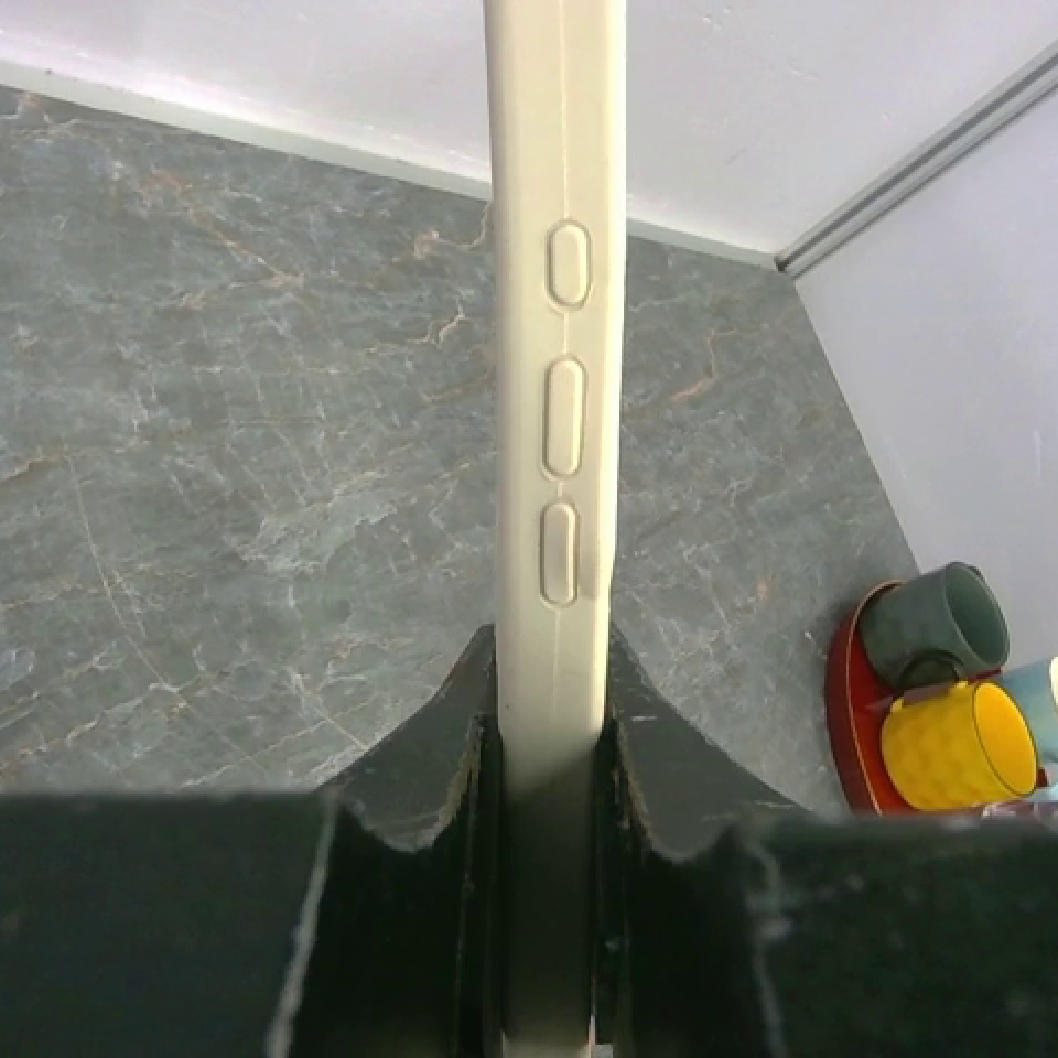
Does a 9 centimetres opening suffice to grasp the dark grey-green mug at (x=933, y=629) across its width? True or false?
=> False.
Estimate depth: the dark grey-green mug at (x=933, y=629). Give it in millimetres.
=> 674 millimetres.
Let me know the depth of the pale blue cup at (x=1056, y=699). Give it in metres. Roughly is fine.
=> 0.67 metres.
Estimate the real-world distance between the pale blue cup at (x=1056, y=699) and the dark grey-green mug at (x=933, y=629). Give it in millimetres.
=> 109 millimetres.
